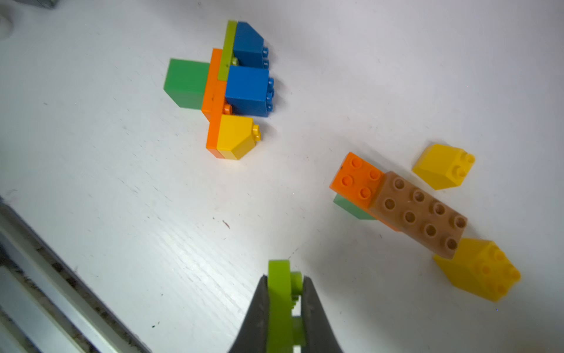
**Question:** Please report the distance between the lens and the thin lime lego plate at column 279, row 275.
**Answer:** ~0.088 m.

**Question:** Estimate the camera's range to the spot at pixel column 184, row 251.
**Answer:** ~0.187 m.

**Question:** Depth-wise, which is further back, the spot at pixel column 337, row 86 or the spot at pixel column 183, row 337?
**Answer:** The spot at pixel column 337, row 86.

